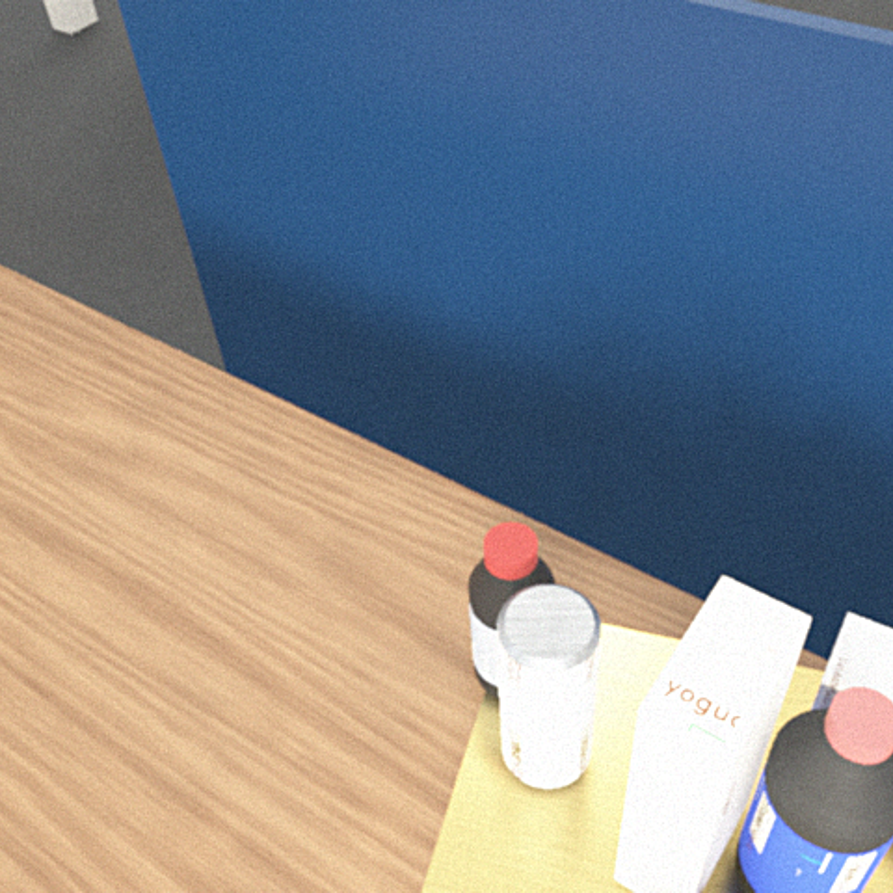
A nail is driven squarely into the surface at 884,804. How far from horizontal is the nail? approximately 31 deg
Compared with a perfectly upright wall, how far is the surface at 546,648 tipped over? approximately 90 deg
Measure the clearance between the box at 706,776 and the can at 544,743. approximately 0.044 m
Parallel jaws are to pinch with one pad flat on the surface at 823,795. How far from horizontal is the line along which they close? approximately 31 deg
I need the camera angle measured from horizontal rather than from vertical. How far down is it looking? approximately 46 deg
